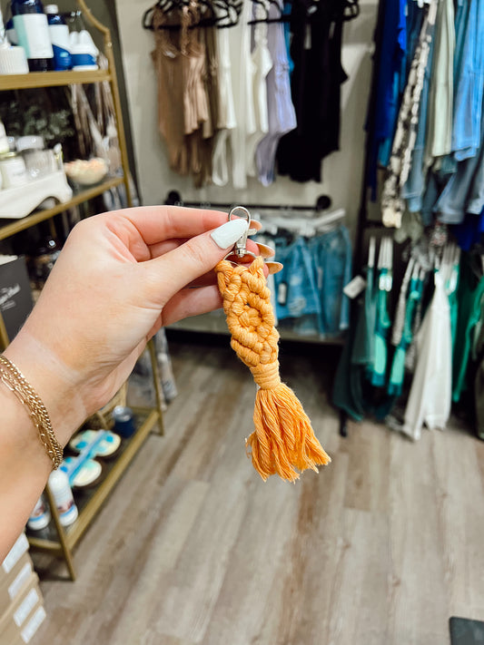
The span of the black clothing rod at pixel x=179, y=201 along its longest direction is 0.7 m.
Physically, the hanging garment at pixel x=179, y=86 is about 0.6 m in length.
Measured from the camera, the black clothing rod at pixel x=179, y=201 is 2.5 m away.
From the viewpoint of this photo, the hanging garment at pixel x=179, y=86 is 2.2 m away.
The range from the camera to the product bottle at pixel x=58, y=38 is 1.6 m.
